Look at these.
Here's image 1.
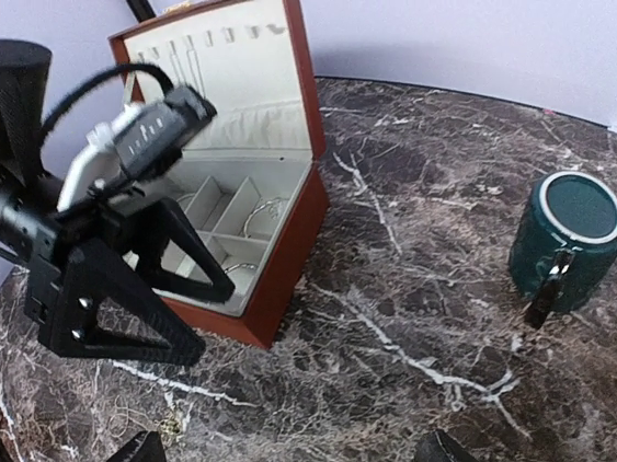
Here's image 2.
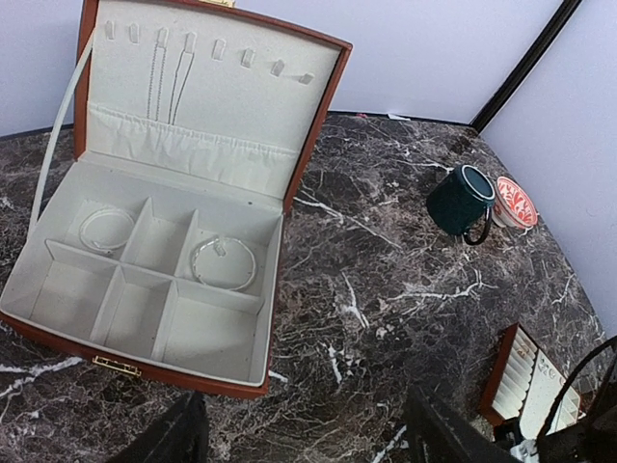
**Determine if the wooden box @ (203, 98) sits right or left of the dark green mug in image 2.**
left

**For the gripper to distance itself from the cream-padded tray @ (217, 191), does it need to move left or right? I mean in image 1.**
right

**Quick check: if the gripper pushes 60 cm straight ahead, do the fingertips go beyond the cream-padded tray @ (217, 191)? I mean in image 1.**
yes

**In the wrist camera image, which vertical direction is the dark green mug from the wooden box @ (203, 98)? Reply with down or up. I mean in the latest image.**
down

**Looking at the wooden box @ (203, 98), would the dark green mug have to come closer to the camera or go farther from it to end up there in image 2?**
closer

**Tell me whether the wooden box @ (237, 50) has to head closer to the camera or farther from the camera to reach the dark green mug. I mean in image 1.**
closer

